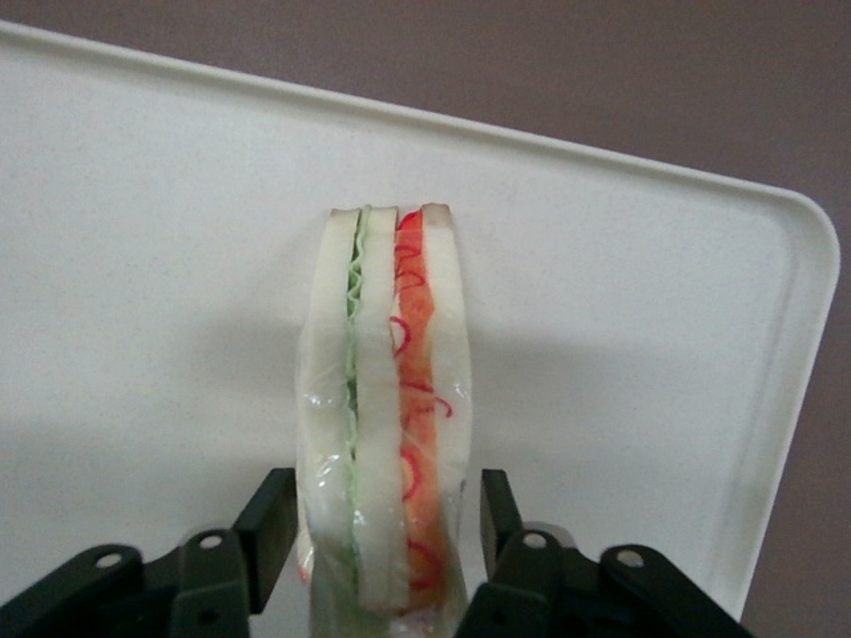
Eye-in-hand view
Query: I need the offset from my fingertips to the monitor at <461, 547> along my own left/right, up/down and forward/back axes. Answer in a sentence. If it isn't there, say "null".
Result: null
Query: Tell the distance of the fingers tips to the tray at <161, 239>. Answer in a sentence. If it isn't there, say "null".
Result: The fingertips are 126 mm from the tray at <161, 239>.
